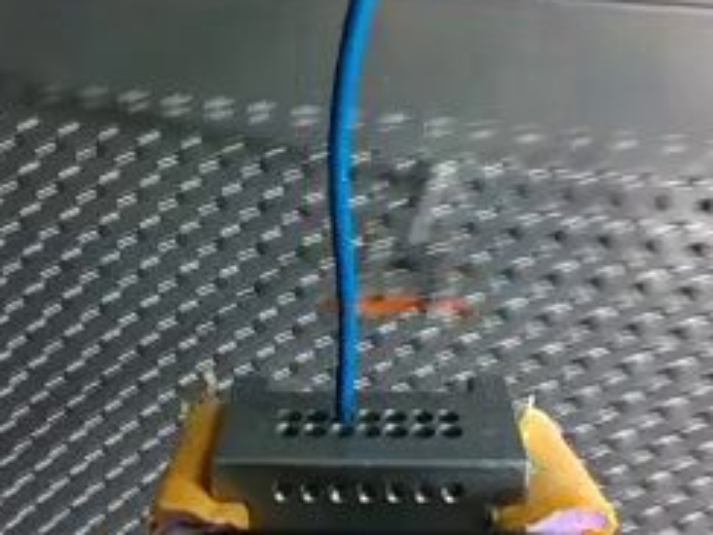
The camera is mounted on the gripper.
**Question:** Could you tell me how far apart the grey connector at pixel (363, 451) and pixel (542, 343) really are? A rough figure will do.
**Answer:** 12 inches

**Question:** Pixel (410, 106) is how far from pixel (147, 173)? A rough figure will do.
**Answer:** 5 inches

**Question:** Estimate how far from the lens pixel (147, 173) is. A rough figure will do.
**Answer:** 16 inches

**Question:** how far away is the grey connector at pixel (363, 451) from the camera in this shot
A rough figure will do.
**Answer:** 4 inches

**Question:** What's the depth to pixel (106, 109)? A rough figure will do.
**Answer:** 16 inches

